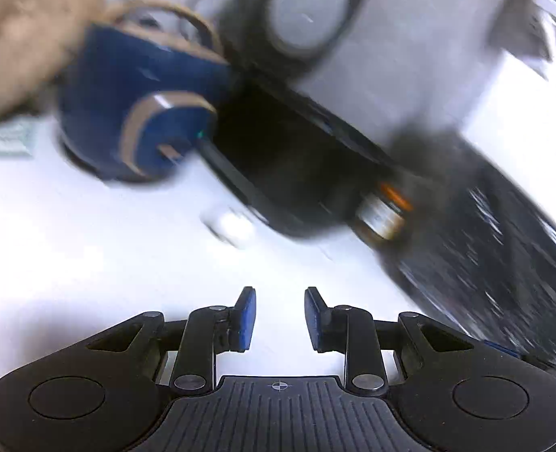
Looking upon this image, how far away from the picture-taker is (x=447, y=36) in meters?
0.48

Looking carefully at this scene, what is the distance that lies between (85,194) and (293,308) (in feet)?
0.91

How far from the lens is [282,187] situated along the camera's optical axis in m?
0.42

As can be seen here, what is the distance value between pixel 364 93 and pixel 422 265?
0.40m

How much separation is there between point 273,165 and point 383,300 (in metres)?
0.27

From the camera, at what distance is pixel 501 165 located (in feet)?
1.12

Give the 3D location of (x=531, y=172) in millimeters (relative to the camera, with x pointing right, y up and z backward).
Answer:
(362, 75, -313)

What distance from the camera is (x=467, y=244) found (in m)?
0.41

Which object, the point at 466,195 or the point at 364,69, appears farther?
the point at 364,69

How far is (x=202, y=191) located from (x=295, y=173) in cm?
13.8

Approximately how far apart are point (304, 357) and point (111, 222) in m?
0.25

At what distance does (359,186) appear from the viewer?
420 mm

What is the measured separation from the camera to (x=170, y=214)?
14.04 inches

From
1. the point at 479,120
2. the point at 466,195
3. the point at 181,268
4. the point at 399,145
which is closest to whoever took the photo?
the point at 181,268

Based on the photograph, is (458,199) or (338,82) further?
(338,82)

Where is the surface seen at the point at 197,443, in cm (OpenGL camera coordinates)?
(-1.4, -3.9, -4.3)

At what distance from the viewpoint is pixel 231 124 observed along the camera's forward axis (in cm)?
45.9

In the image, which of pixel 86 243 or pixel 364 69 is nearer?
pixel 86 243

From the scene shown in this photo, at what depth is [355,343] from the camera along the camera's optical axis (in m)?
0.08

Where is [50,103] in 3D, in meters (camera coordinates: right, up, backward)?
(-0.377, 0.200, -0.362)

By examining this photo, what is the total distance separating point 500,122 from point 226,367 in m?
0.47

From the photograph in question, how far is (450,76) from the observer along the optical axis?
508mm

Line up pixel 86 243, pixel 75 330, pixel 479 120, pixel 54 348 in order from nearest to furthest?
pixel 54 348
pixel 75 330
pixel 86 243
pixel 479 120
